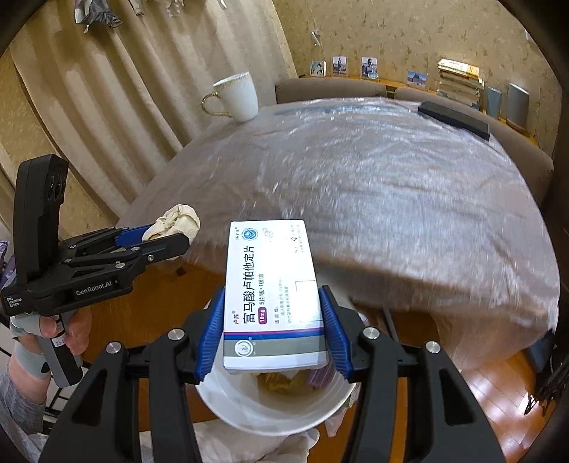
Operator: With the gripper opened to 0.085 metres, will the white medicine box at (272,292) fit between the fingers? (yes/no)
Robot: Yes
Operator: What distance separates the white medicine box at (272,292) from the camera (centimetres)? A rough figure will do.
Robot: 10 centimetres
